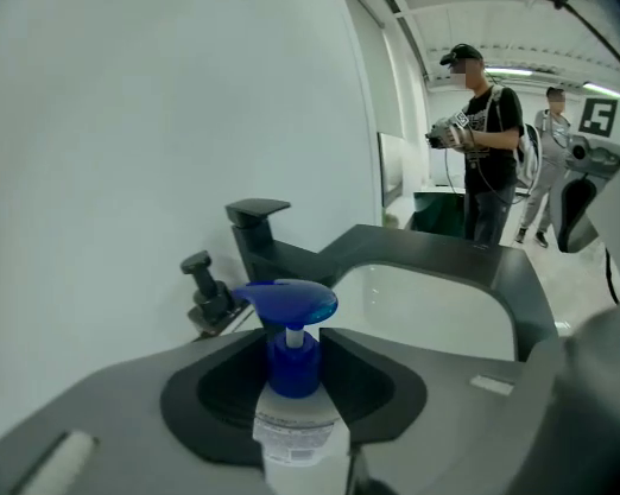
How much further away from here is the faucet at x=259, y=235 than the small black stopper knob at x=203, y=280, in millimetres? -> 34
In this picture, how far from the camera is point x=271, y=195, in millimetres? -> 315
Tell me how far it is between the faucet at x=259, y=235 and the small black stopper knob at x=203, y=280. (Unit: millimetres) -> 87
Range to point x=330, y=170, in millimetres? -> 448
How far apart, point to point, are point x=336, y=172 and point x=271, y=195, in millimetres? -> 239
